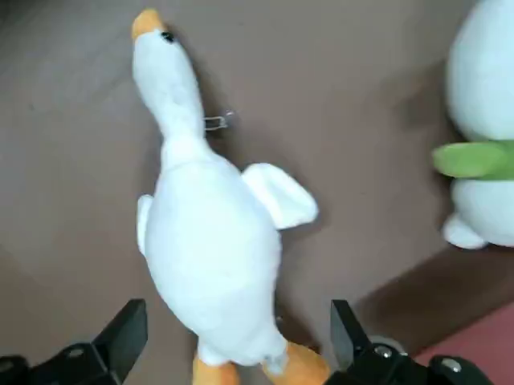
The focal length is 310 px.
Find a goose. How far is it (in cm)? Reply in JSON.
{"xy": [210, 257], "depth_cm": 21.5}
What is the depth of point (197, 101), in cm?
24.9
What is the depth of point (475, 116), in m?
0.230
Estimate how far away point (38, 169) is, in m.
0.293
